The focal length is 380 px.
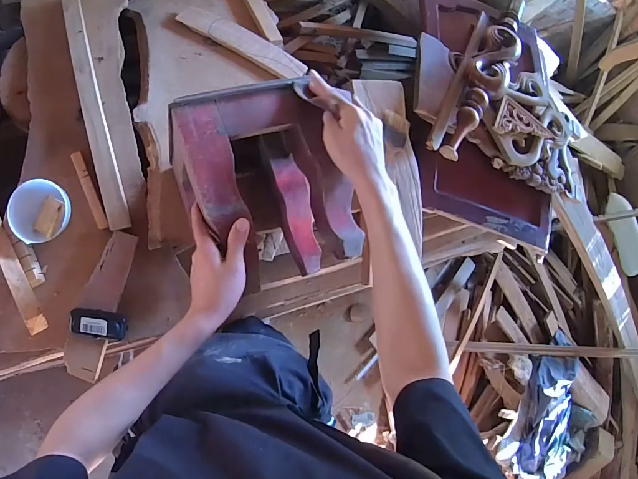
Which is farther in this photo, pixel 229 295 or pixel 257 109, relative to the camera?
pixel 257 109

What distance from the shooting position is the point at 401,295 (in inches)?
17.65

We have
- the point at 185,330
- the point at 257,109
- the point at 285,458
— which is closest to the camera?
the point at 285,458

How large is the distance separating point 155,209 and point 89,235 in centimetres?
13.8

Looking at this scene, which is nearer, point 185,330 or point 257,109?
point 185,330

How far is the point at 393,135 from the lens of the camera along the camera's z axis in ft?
2.626

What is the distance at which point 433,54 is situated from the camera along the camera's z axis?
0.838 metres

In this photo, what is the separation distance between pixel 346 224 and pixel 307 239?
146 millimetres

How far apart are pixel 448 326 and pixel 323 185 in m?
1.634

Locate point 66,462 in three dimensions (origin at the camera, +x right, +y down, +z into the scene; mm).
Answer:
(-253, 234, 283)

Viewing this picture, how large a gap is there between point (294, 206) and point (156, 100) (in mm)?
369

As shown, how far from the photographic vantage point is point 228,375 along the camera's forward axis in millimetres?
523

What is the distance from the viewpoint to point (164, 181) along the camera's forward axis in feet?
2.258

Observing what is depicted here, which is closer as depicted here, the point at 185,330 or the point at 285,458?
the point at 285,458

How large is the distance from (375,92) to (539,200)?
519 millimetres

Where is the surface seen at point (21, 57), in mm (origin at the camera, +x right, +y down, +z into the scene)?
(-629, -454, 604)

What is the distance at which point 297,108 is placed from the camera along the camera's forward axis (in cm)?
53.2

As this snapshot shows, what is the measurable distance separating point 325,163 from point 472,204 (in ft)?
1.544

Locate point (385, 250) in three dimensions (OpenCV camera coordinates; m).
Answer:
(0.083, 0.013, 0.470)

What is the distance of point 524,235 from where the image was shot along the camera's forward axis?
88.8cm

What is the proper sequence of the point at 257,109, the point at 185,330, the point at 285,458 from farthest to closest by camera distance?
the point at 257,109, the point at 185,330, the point at 285,458

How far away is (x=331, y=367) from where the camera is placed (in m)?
1.758

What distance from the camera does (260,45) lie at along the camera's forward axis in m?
0.809
